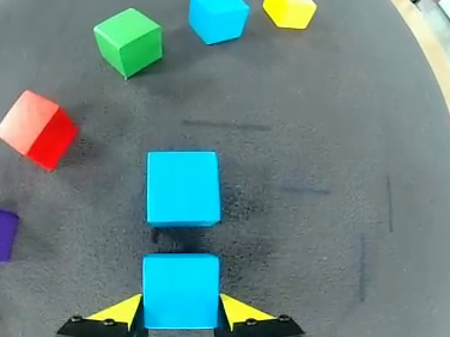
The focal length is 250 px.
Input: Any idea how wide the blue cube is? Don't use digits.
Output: three centimetres
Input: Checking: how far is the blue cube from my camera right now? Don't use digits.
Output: nine centimetres
